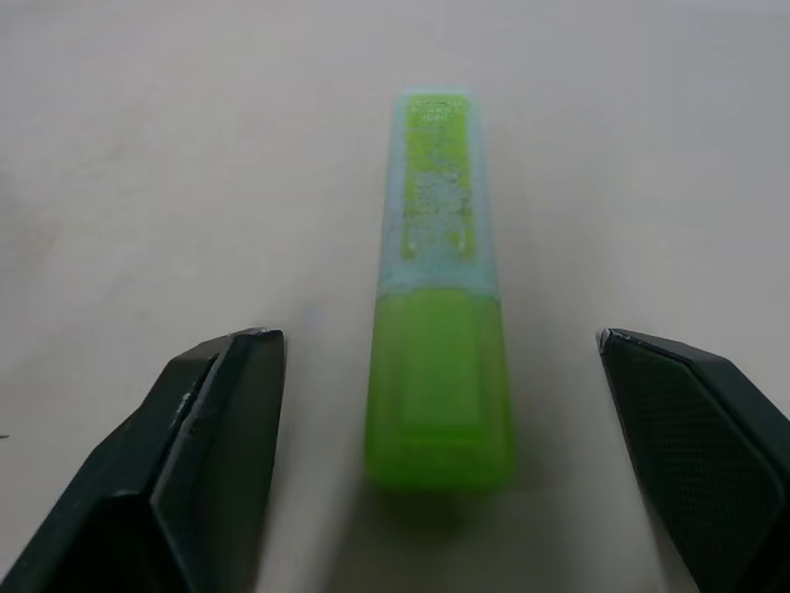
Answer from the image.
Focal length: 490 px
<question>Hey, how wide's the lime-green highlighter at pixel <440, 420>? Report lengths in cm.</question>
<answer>2.2 centimeters</answer>
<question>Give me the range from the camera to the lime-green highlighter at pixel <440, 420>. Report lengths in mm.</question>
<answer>71 millimeters</answer>
